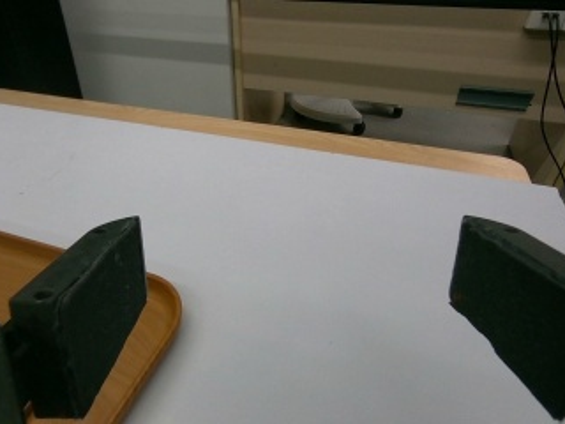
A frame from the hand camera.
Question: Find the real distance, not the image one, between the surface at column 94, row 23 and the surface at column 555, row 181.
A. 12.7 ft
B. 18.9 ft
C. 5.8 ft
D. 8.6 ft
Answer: C

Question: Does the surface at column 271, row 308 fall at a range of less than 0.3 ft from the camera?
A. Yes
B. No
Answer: B

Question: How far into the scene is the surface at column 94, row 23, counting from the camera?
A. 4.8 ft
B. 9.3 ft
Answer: A

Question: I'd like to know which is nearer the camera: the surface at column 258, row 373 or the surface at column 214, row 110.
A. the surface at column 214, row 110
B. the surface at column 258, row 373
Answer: B

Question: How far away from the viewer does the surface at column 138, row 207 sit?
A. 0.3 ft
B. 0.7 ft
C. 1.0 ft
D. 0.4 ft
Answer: C

